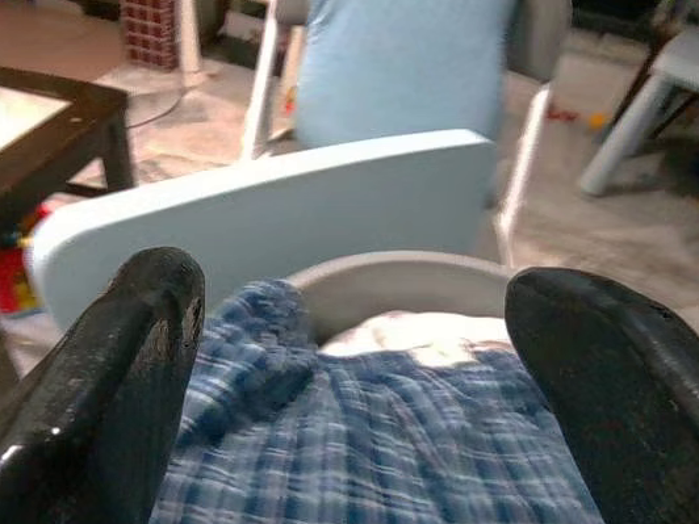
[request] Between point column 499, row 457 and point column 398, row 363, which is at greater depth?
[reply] Point column 398, row 363.
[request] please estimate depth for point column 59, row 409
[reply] 56 millimeters.
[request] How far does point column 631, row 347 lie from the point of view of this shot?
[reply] 71 millimeters.
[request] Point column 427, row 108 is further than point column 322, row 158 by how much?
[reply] 351 millimeters.
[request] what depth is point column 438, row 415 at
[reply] 274 millimeters.
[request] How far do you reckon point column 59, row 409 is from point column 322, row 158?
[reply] 329 millimeters.
